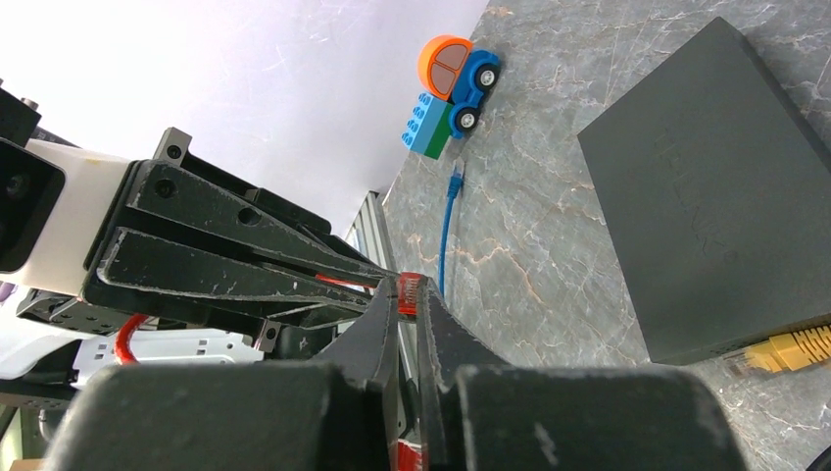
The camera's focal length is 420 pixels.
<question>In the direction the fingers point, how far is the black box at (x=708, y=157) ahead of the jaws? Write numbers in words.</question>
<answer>Eight centimetres</answer>
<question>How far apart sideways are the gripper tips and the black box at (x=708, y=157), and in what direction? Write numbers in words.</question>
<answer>Right: fifteen centimetres</answer>
